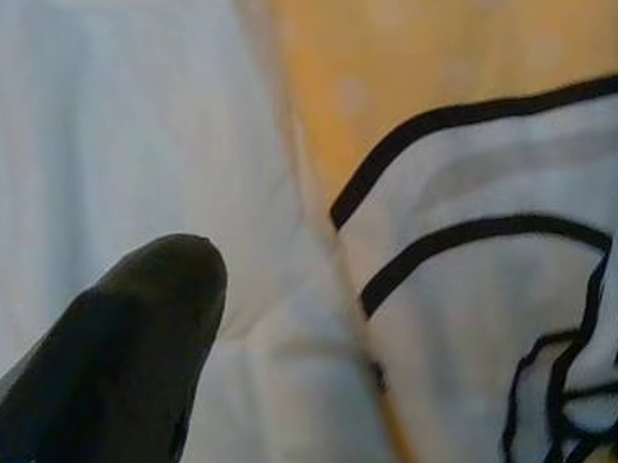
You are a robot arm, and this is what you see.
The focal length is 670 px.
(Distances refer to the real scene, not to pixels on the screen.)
Measure how far the point at (83, 39) and the point at (612, 141) are from each other. No need to be exact.

0.17 m

Where along the depth axis is the point at (612, 141), counting from the camera? No need to be exact.

0.19 m

From the camera, how far is the point at (83, 39)? No need to be exact.

0.23 m

Let me know whether the point at (600, 253) is farther from the camera than 0.39 m.

No

Determine whether the point at (31, 87) or the point at (196, 246) is closer to the camera.

The point at (196, 246)

Are the camera and the point at (248, 7) more than 0.5 m apart?

No

does the point at (449, 64) sit further than 0.09 m away from the lens

Yes

